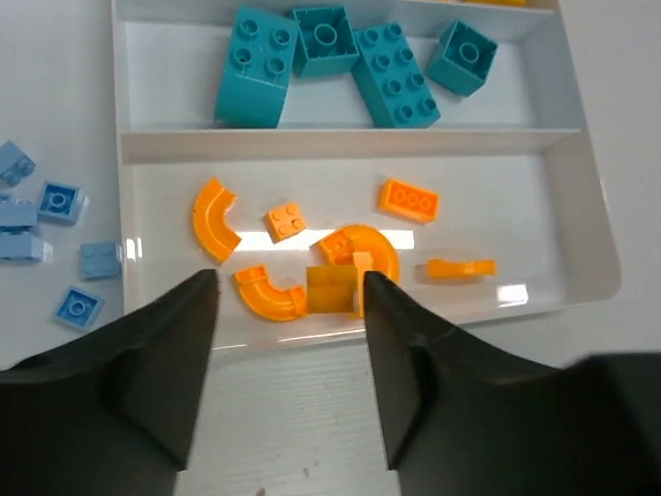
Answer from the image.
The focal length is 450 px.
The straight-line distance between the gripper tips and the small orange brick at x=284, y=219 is 3.5 inches.
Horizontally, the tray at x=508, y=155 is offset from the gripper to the right.
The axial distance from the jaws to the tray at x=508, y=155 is 5.4 inches.
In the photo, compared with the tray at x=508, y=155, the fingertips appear lower.
